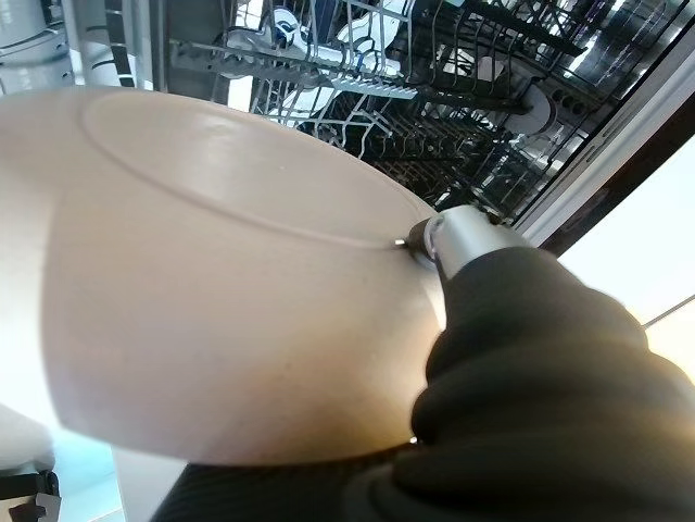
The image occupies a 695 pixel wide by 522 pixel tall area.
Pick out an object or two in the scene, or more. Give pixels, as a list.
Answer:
- plate (217,284)

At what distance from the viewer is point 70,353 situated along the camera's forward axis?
62 mm

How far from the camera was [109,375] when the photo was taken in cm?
6.2

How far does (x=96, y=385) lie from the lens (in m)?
0.061
